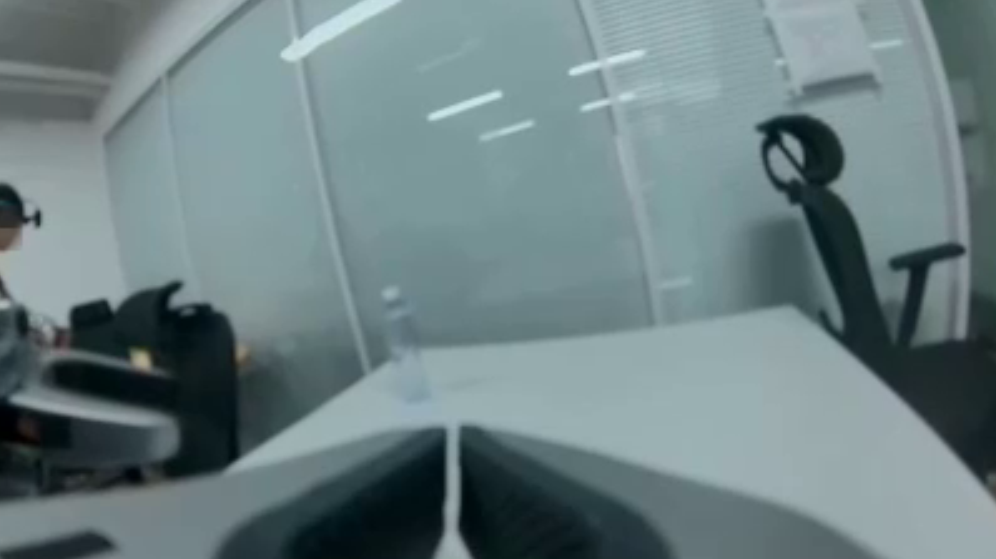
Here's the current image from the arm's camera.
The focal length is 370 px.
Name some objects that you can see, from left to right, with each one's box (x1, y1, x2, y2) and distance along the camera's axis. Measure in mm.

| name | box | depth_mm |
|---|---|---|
| black office chair | [70, 281, 238, 476] | 770 |
| clear plastic bottle | [381, 286, 432, 404] | 722 |

